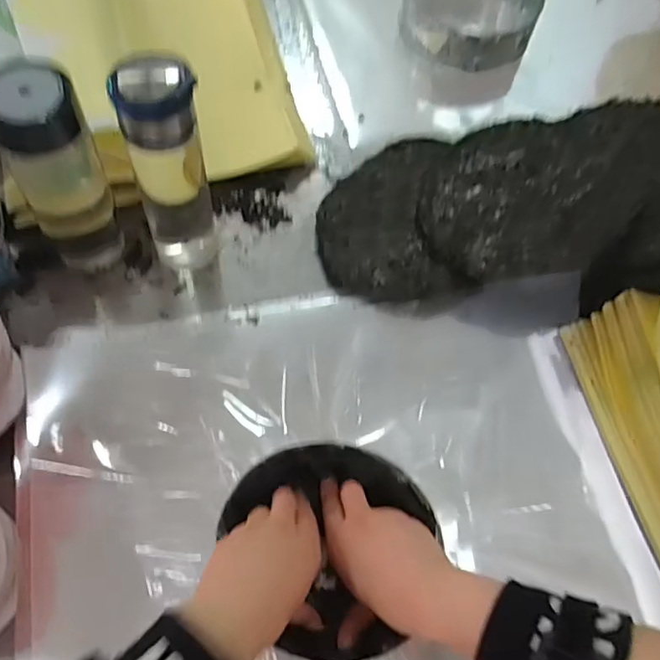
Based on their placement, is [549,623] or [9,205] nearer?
[549,623]

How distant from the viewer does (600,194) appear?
23.53 inches

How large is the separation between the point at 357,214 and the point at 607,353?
292 mm

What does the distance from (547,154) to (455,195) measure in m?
0.100

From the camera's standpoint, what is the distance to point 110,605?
410mm

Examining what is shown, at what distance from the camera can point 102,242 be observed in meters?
0.635

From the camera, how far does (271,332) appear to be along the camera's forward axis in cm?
58.0

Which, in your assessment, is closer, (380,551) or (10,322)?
(380,551)

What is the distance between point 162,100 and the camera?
1.574ft

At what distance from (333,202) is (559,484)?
38.0 centimetres

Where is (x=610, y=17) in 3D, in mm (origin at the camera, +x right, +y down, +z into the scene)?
(384, -421, 899)

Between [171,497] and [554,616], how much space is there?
12.19 inches

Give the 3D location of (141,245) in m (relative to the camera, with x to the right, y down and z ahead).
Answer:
(-0.211, -0.089, 0.643)

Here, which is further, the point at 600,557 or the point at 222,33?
the point at 222,33

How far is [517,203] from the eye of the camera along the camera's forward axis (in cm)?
61.7

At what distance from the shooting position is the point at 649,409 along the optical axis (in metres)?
0.545

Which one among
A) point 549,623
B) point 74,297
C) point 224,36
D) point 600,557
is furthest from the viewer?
point 224,36

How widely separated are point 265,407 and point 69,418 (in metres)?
0.187

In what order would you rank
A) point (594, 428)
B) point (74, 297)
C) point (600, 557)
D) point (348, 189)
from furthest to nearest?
1. point (348, 189)
2. point (74, 297)
3. point (594, 428)
4. point (600, 557)

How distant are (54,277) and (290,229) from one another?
26.5 cm

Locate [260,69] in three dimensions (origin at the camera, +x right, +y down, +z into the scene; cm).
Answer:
(-9.1, -31.9, 77.8)

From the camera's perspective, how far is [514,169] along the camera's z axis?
64.0 centimetres

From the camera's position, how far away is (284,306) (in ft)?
1.985
